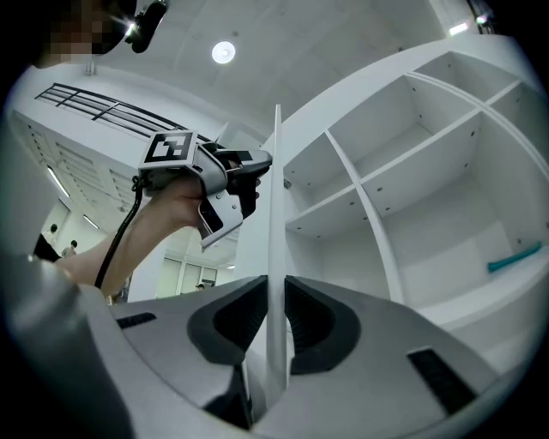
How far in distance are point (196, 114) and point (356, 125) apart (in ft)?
13.212

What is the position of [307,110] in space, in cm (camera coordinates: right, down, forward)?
(37.6, -130.6, 130.6)

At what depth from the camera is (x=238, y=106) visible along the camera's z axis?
114.50 inches

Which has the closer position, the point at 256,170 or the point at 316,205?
the point at 256,170

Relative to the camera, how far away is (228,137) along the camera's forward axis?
3283 mm

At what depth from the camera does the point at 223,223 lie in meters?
0.144

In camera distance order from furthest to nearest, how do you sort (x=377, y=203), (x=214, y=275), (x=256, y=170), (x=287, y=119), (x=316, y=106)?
(x=214, y=275), (x=287, y=119), (x=316, y=106), (x=377, y=203), (x=256, y=170)

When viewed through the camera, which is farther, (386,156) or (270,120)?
(270,120)

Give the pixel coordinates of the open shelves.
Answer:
(411,153)

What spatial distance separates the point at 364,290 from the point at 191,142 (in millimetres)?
572

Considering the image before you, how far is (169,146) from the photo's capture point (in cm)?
11.5

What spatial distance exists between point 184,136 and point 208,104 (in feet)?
12.981

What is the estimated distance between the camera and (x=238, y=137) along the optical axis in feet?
10.946

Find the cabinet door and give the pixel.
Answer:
(276, 213)

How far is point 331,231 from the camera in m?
0.476

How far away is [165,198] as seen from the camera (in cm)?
12.9

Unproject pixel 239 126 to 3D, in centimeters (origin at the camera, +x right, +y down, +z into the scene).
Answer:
(-100.4, -244.0, 302.8)

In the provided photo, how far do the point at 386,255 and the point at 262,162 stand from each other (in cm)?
25.9

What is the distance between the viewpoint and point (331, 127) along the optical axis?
417 mm
